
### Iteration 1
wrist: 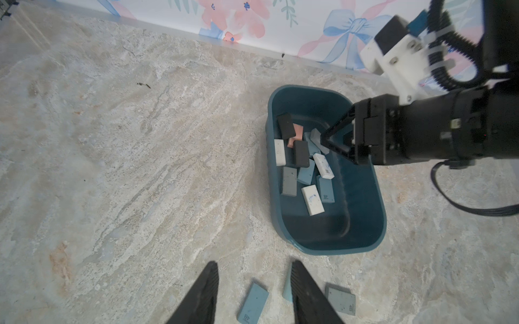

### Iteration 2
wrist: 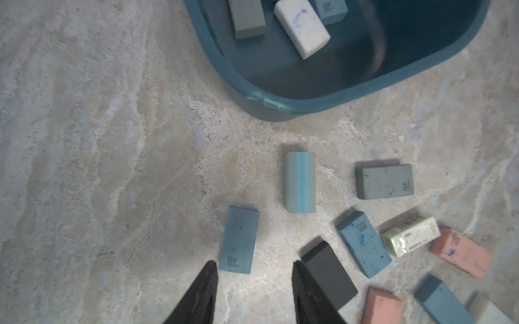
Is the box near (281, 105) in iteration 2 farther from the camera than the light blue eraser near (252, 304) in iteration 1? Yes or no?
No.
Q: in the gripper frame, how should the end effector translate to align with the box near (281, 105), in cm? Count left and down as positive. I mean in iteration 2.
-1.1, -7.3
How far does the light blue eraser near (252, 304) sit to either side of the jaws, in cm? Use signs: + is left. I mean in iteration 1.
0.4
